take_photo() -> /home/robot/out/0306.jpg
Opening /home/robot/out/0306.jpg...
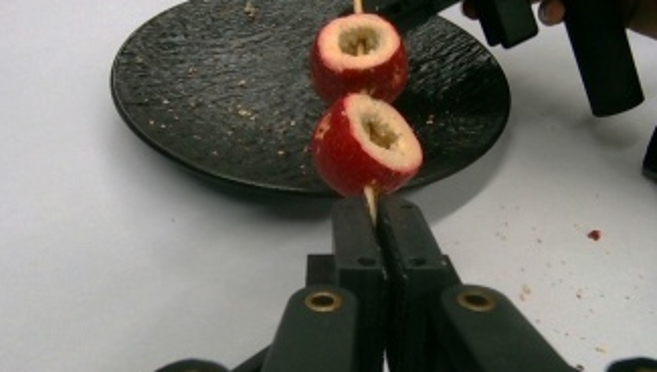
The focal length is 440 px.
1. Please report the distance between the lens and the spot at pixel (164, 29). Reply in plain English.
As far as I can tell, the spot at pixel (164, 29) is 10.1 inches from the camera.
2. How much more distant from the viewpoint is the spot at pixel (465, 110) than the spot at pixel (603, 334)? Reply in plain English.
The spot at pixel (465, 110) is farther from the camera than the spot at pixel (603, 334) by 2.8 inches.
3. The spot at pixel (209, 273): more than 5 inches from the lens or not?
yes
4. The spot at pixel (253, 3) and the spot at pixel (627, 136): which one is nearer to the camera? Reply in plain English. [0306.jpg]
In the depth comparison of the spot at pixel (253, 3) and the spot at pixel (627, 136), the closer one is the spot at pixel (627, 136).
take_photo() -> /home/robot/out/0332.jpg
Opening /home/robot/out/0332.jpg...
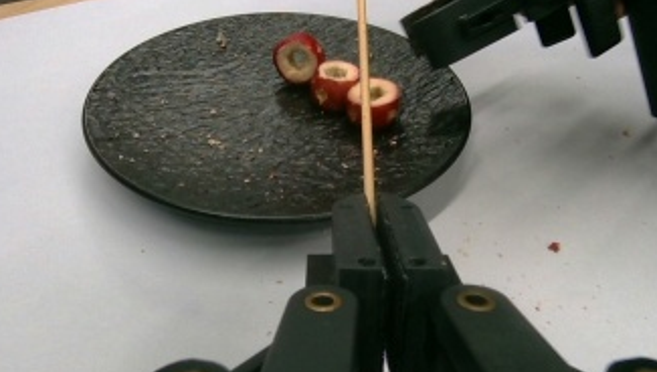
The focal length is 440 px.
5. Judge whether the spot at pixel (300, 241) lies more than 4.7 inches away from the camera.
yes
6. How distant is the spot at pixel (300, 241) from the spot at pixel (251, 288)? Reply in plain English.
distance from the spot at pixel (251, 288) to the spot at pixel (300, 241) is roughly 1.2 inches
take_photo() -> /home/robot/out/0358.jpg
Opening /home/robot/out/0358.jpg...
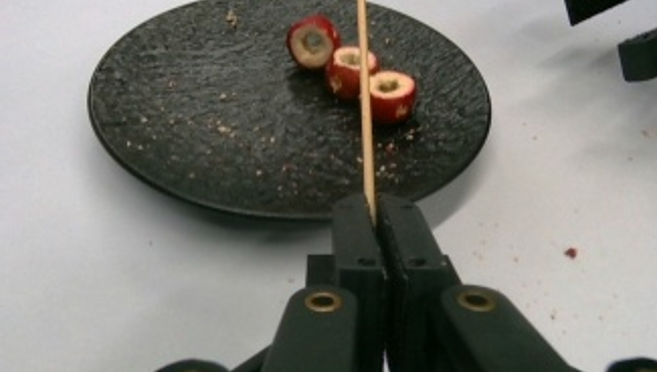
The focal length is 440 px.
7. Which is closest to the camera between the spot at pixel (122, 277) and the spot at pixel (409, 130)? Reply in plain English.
Between the spot at pixel (122, 277) and the spot at pixel (409, 130), the one closer to the camera is the spot at pixel (122, 277).
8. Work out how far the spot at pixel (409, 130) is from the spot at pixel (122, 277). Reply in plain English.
The distance separating the spot at pixel (409, 130) and the spot at pixel (122, 277) is roughly 6.0 inches.
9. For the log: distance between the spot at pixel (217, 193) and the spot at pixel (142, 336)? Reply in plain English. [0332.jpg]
The direct distance between the spot at pixel (217, 193) and the spot at pixel (142, 336) works out to 2.6 inches.
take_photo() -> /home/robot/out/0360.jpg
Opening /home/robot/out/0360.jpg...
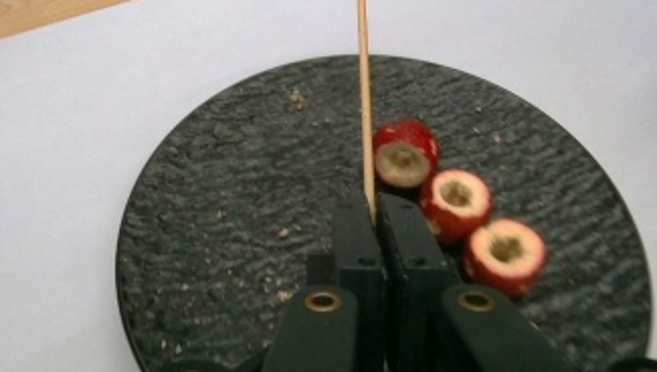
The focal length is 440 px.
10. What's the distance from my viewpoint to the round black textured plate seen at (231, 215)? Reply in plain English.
In camera coordinates, the round black textured plate seen at (231, 215) has a depth of 7.4 inches.
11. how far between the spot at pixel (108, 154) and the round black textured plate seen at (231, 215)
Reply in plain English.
In the real scene, the spot at pixel (108, 154) and the round black textured plate seen at (231, 215) are separated by 3.4 inches, point to point.
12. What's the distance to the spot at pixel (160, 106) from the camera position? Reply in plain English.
The spot at pixel (160, 106) has a depth from the camera of 9.8 inches.
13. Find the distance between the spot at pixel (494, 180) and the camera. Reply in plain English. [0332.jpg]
The spot at pixel (494, 180) has a depth from the camera of 9.3 inches.
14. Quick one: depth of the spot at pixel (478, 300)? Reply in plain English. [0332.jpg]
The spot at pixel (478, 300) is at a depth of 2.8 inches.
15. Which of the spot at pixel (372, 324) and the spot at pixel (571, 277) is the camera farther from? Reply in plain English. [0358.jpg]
Between the spot at pixel (372, 324) and the spot at pixel (571, 277), the more distant from the lens is the spot at pixel (571, 277).
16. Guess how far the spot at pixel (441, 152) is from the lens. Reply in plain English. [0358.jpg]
Measured from the camera, the spot at pixel (441, 152) is 8.3 inches away.
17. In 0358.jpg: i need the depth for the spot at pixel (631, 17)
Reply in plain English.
Measured from the camera, the spot at pixel (631, 17) is 15.1 inches away.
